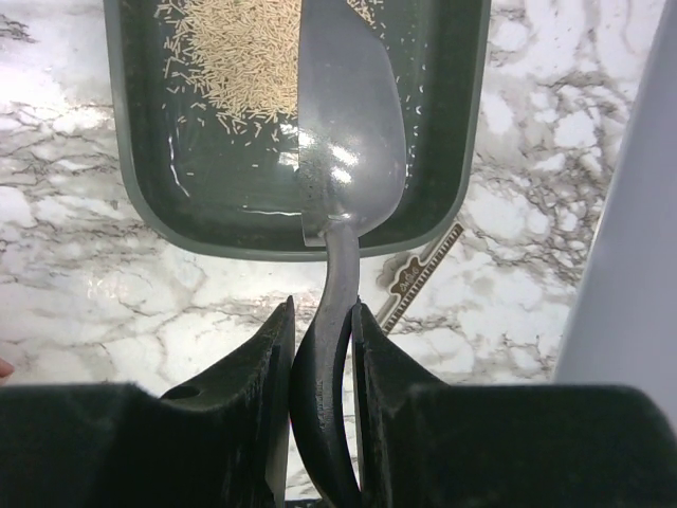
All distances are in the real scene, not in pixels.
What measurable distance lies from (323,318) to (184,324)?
26.1 cm

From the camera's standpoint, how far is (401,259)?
15.95 inches

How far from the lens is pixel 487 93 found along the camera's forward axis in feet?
1.304

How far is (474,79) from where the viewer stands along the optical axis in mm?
321

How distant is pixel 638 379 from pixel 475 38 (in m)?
0.408

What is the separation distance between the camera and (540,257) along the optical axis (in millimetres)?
463

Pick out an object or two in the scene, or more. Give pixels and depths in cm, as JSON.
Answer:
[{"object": "grey scoop", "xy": [349, 116], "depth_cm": 14.7}]

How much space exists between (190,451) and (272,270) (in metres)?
0.320

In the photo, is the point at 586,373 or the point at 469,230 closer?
the point at 469,230

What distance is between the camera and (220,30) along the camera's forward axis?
307 mm

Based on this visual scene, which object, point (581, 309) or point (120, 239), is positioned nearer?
point (120, 239)

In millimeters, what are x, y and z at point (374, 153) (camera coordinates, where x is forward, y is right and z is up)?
(151, 12, 37)

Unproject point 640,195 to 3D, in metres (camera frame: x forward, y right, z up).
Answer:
(0.481, 0.351, 0.071)

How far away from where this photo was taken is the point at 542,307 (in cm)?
48.0

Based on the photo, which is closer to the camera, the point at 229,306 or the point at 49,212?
the point at 49,212

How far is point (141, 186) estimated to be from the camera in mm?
264

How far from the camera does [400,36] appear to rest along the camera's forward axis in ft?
1.162

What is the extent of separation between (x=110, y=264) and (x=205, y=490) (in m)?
0.313
